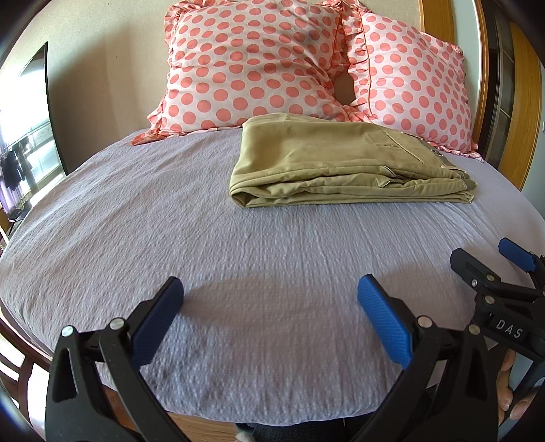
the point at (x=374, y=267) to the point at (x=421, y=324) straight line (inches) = 3
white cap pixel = not in the image
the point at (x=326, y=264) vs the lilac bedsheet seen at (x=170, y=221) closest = point at (x=326, y=264)
